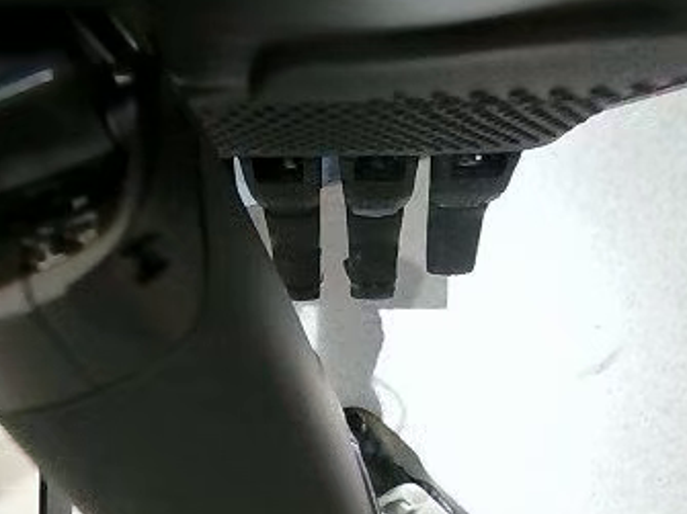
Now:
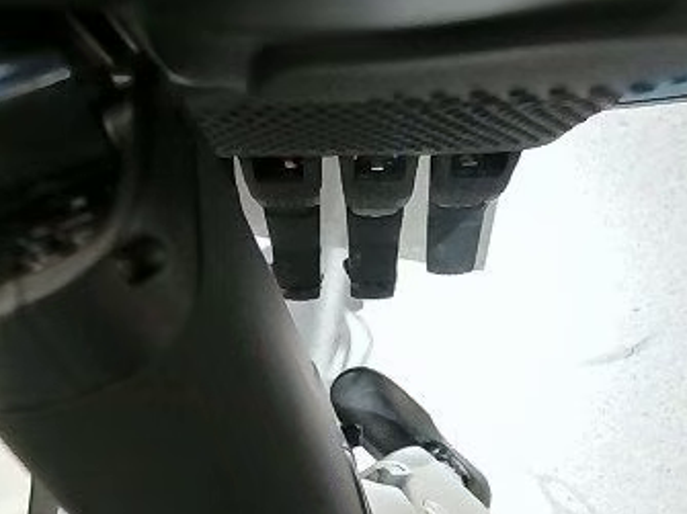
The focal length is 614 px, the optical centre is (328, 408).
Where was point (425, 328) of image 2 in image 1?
[401, 372]
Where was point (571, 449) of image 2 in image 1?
[559, 470]
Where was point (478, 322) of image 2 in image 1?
[451, 359]
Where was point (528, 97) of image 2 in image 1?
on the gripper
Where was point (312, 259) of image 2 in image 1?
on the gripper
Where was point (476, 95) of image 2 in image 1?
on the gripper
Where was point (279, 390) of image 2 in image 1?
on the gripper
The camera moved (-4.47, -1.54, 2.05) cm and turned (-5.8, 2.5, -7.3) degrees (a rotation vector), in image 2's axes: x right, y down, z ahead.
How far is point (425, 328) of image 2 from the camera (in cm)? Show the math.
Same point in image 1: (401, 372)
Lens distortion: small
Without the rotation = (401, 372) rotated by (5.8, -2.5, 7.3) degrees = (383, 317)
Disparity in x = 383 − 425 = -42 px
Pixels from centre = 383 − 328 = 55 px
Depth = (focal length × move right − pixels from centre × move ahead) / disparity = (614 × (-4.47) − 55 × 2.05) / (-42) = (-2744.58 − 112.75) / (-42) = -2857.33 / (-42) = 68.0 cm
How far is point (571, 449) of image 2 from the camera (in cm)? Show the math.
Same point in image 1: (559, 470)
Lens distortion: small
Without the rotation = (559, 470) rotated by (5.8, -2.5, 7.3) degrees = (522, 434)
Disparity in x = 522 − 571 = -49 px
Pixels from centre = 522 − 328 = 194 px
Depth = (focal length × move right − pixels from centre × move ahead) / disparity = (614 × (-4.47) − 194 × 2.05) / (-49) = (-2744.58 − 397.7) / (-49) = -3142.28 / (-49) = 64.1 cm
